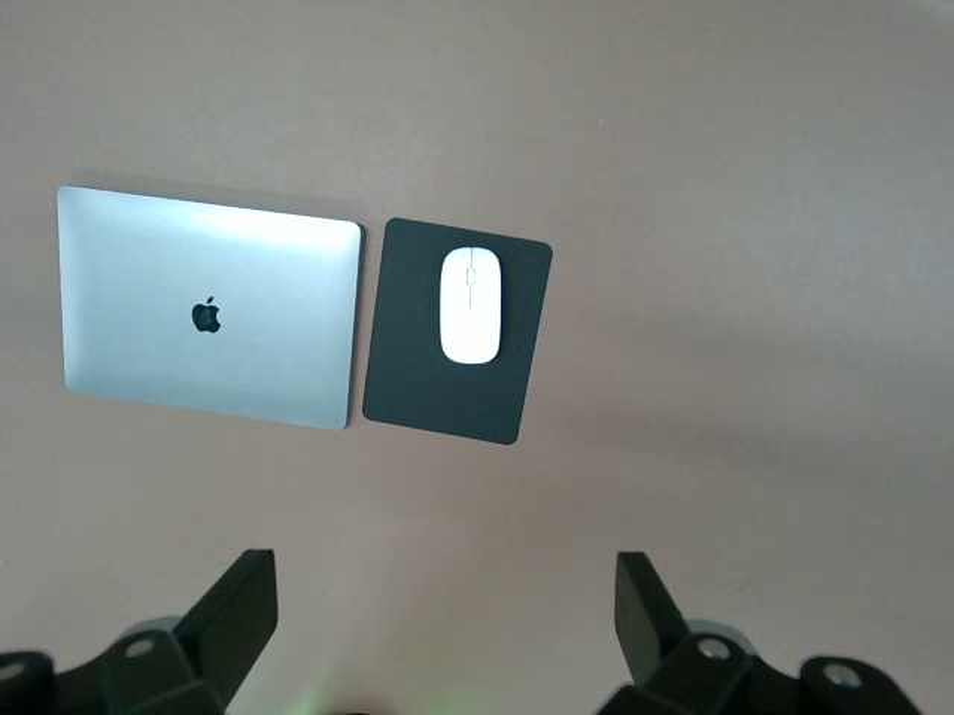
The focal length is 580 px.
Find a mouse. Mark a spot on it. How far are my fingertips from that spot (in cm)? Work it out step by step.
Where the fingertips would meet: at (445, 582), depth: about 16.4 cm
Mouse: at (471, 286), depth: about 54.7 cm
Ahead = object depth - fingertip depth = 54.7 - 16.4 = 38.3 cm
Right of the fingertips: about 0.1 cm
Down from the fingertips: about -13.5 cm
Straight-line distance = sqrt(ahead^2 + right^2 + down^2) = sqrt(38.3^2 + 0.1^2 + (-13.5)^2) = 40.6 cm
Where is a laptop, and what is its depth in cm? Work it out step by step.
Position in the image: (203, 306)
Edges: (61, 289), (354, 326)
Span in the image = sqrt((354 - 61)^2 + (326 - 289)^2) = 295 px
Actual span: about 30.4 cm
Depth = focal length * actual span / span in the image = 580 * 30.4 / 295 = 59.8 cm
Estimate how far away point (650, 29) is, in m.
0.512
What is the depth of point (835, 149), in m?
0.527
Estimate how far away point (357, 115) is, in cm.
54.0
